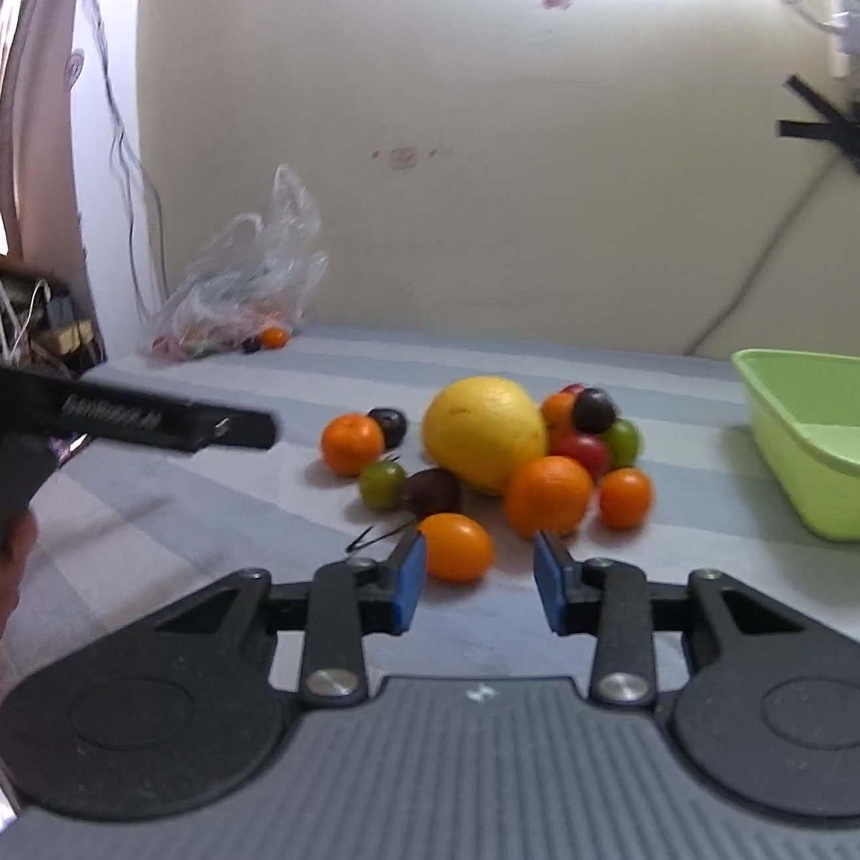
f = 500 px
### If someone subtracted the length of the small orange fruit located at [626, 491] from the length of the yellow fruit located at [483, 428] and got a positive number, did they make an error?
No.

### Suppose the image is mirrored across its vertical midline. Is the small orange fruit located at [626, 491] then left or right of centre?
Left.

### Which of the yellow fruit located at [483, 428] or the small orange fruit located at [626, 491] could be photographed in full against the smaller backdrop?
The small orange fruit.

